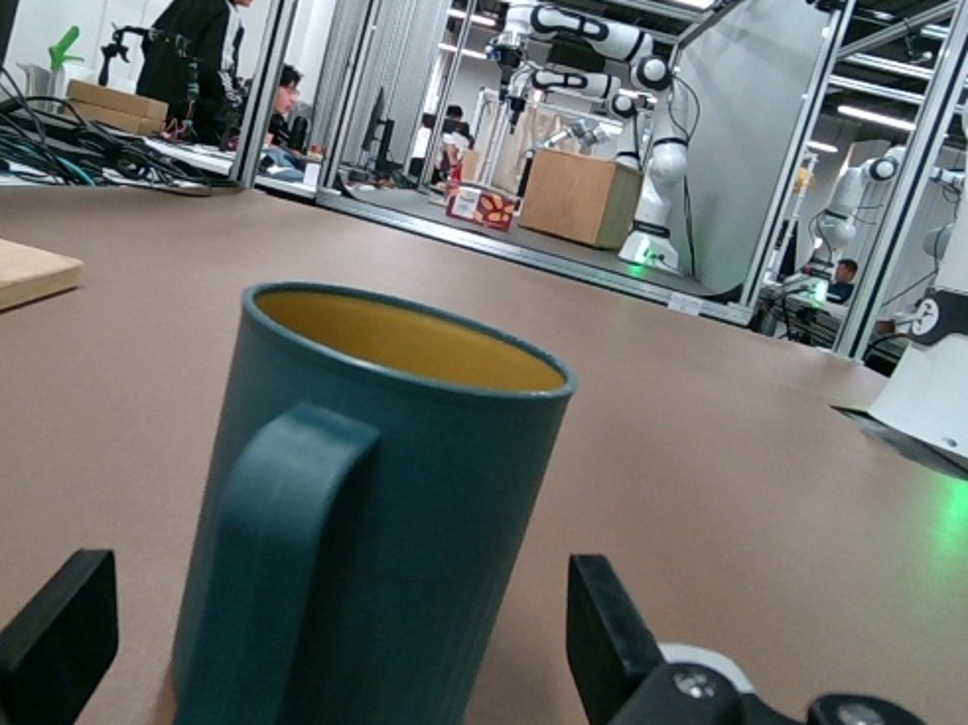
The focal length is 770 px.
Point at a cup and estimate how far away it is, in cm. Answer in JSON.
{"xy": [383, 442], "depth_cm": 14.0}
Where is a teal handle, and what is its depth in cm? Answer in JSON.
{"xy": [288, 477], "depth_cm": 13.1}
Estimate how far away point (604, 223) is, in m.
2.757
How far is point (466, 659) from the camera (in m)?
0.164
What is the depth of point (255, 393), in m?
0.153
